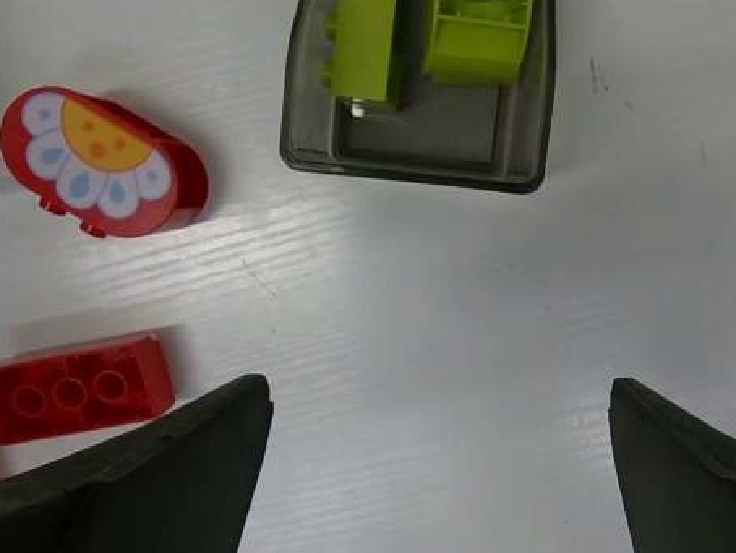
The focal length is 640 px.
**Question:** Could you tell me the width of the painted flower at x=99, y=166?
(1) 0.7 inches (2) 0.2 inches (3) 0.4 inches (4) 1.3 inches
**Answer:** (4) 1.3 inches

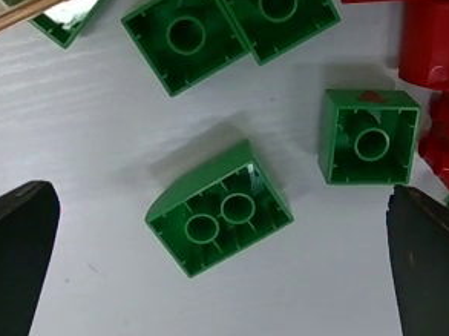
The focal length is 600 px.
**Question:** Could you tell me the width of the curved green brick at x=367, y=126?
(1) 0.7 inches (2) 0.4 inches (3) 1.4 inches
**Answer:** (3) 1.4 inches

